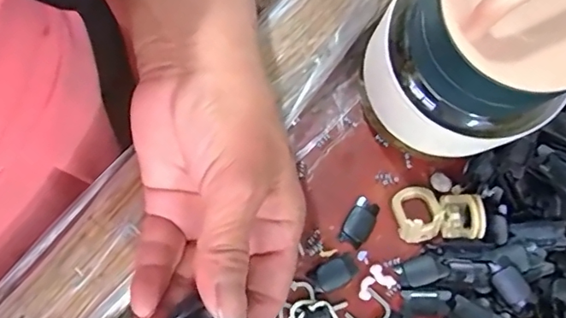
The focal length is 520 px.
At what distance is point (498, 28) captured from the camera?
15.9 cm

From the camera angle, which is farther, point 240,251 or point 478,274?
point 478,274

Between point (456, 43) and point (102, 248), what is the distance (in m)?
0.174

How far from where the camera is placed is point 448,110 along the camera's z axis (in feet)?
0.642

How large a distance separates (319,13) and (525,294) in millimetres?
165

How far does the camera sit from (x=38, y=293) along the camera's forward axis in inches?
9.19

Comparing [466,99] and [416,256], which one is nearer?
[466,99]

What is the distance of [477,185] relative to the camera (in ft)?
0.824

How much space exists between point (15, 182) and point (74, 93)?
52 mm

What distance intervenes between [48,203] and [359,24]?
18.5cm

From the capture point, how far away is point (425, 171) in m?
0.264

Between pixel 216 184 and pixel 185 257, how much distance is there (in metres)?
0.049

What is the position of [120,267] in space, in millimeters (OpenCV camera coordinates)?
(-74, 50, 237)

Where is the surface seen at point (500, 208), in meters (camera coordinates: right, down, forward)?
(0.103, 0.023, 0.246)

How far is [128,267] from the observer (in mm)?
238

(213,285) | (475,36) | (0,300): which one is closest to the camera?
(475,36)

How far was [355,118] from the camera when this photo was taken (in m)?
0.264

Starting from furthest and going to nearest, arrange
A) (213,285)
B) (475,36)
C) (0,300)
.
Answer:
(0,300), (213,285), (475,36)

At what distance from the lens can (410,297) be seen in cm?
25.0

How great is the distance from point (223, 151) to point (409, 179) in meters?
0.119

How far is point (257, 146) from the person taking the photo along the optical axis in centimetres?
18.6

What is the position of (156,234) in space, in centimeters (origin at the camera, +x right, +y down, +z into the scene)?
(-5.1, 3.1, 20.9)

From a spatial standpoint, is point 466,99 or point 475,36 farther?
point 466,99
